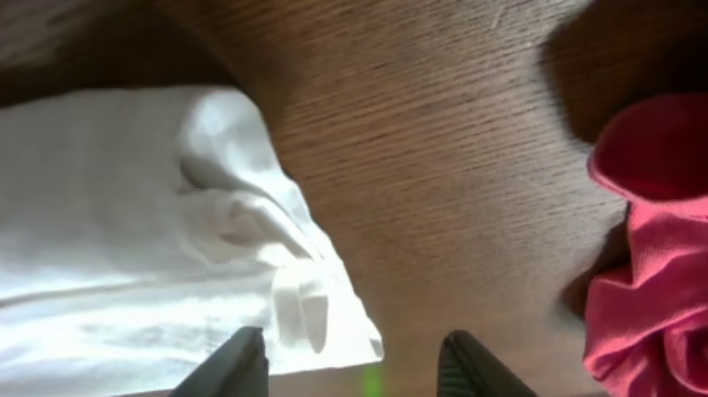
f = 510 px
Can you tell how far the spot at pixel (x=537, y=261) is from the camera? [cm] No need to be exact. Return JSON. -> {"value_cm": 16}
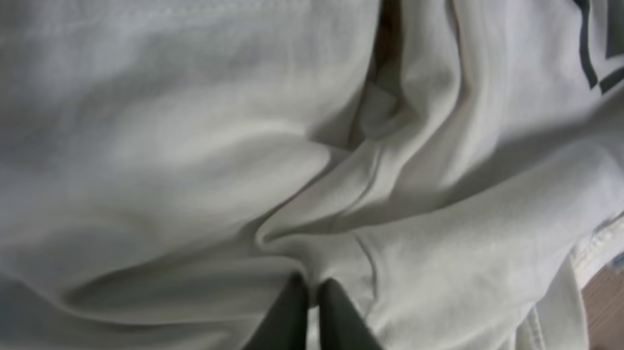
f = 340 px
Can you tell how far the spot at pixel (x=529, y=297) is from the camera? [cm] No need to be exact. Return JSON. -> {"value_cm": 12}
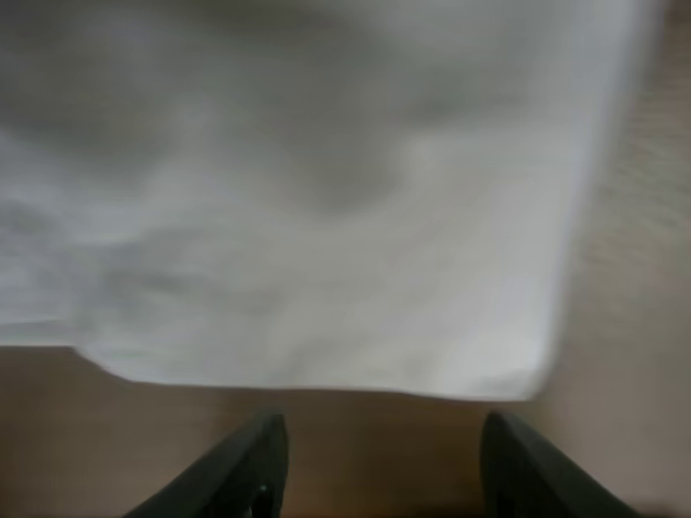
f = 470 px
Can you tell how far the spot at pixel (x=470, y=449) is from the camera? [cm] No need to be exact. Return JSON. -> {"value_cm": 24}
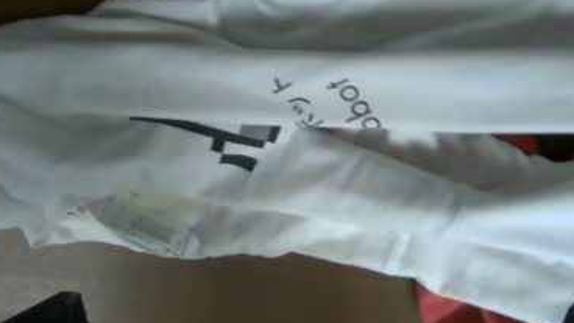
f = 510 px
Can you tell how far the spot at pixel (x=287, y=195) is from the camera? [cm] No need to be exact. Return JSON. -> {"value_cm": 34}
